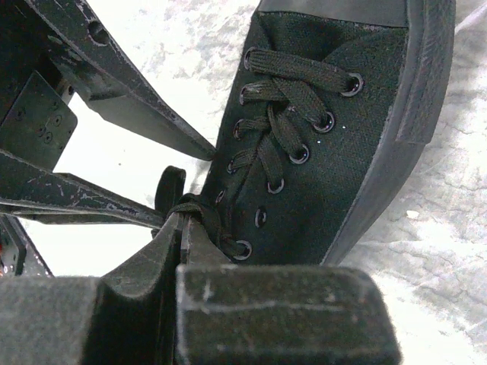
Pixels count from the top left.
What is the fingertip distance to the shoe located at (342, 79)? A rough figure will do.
9 centimeters

